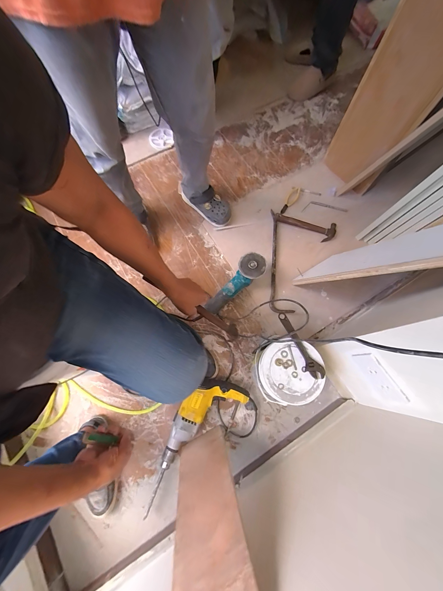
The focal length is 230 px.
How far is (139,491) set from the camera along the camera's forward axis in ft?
2.303

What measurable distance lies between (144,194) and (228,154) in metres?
0.433

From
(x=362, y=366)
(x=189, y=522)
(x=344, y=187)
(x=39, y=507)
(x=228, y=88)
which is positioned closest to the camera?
(x=39, y=507)

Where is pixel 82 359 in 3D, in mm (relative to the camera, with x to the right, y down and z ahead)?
(-226, 105, 373)

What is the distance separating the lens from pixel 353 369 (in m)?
0.625

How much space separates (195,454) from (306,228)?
90.4cm

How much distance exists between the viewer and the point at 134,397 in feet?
2.568

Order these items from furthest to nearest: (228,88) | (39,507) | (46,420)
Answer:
(228,88), (46,420), (39,507)

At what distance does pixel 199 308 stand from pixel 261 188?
0.708 metres

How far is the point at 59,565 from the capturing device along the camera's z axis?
632 mm

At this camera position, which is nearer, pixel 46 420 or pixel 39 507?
pixel 39 507

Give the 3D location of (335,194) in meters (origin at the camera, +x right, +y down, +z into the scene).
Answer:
(0.501, -0.441, 1.021)

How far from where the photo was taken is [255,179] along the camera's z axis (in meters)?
1.057

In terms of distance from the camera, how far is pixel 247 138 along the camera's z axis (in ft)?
3.667

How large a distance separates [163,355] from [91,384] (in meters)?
0.613

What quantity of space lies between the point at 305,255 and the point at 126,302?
82.1 centimetres

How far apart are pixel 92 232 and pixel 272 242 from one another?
68.2cm

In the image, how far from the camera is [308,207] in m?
0.991

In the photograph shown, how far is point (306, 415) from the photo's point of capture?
77.3 centimetres

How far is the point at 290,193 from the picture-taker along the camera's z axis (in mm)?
1014

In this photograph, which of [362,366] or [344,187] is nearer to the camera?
[362,366]

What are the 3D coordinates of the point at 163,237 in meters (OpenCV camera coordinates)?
(-0.245, -0.245, 0.974)

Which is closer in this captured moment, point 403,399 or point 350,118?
point 403,399
